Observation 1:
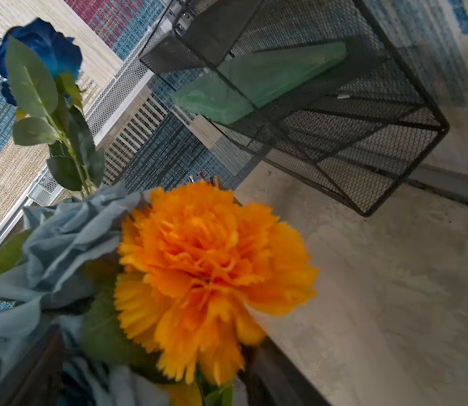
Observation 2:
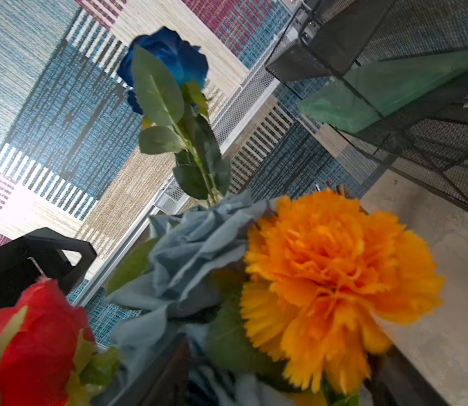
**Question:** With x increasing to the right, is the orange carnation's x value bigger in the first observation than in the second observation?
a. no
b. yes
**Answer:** a

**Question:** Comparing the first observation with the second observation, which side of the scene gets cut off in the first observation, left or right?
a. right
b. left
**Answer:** b

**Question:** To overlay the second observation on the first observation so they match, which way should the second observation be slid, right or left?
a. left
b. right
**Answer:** a

